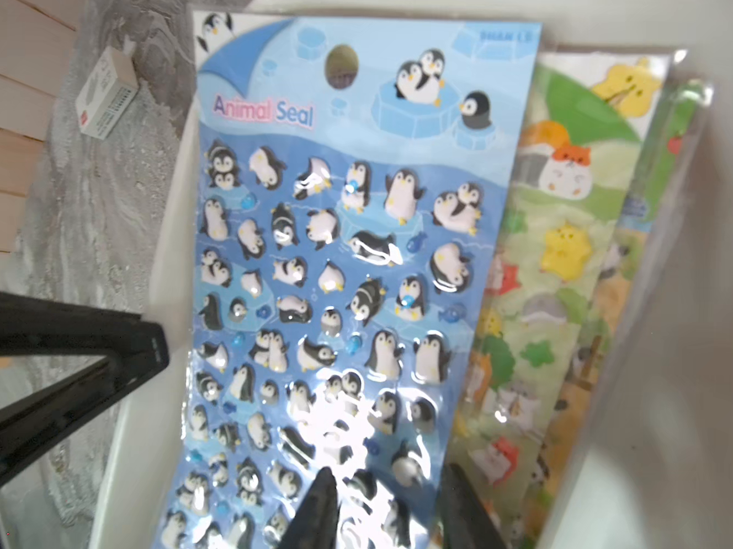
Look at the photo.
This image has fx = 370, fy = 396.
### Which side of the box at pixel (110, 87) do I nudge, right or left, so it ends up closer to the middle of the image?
Left.

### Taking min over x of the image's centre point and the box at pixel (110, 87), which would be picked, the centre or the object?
The object.

